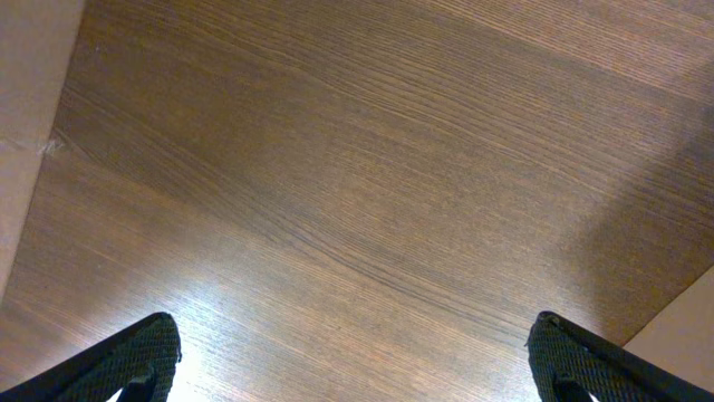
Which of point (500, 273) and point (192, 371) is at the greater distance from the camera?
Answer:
Point (192, 371)
